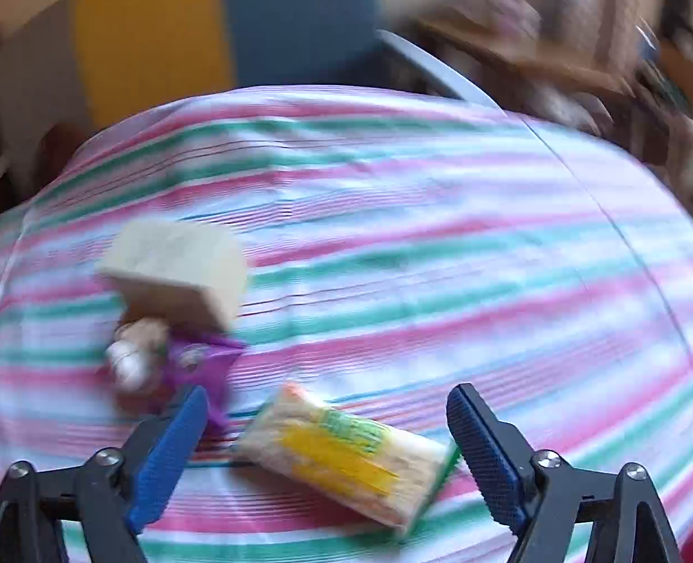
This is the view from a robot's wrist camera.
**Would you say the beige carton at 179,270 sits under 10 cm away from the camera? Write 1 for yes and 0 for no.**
0

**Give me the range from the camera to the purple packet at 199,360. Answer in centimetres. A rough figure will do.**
18 cm

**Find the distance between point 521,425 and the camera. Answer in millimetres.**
178 mm

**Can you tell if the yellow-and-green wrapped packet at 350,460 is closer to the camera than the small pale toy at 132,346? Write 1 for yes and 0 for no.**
1

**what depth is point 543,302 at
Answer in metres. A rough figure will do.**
0.23 m

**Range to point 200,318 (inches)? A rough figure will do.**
9 in

